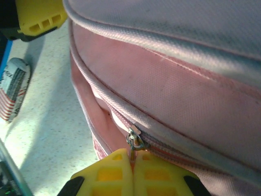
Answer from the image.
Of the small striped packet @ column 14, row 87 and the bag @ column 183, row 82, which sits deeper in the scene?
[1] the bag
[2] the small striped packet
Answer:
[2]
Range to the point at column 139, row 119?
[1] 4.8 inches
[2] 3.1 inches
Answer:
[2]
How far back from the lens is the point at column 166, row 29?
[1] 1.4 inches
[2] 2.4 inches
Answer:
[2]
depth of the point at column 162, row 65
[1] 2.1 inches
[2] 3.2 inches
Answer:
[2]
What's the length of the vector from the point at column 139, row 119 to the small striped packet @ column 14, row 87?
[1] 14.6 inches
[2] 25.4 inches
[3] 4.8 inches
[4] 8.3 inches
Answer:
[1]
